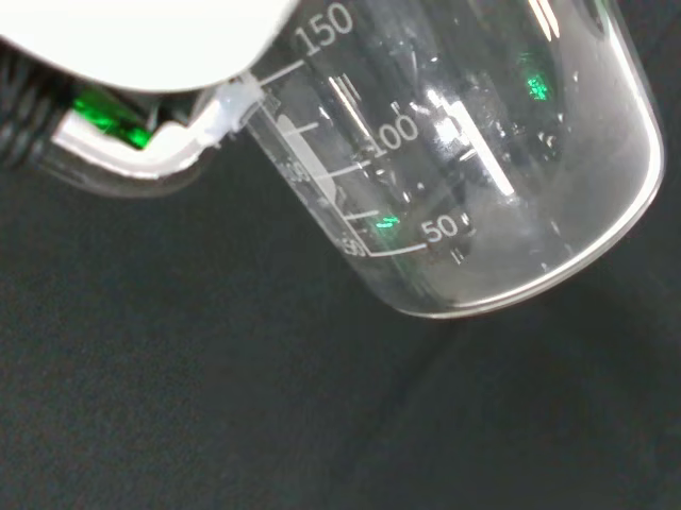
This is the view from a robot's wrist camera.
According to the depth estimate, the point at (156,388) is 10 in from the camera.
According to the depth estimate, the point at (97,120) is 5 in from the camera.
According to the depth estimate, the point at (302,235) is 10 in from the camera.
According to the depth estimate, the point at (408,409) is 12 in from the camera.
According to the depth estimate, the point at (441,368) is 12 in from the camera.
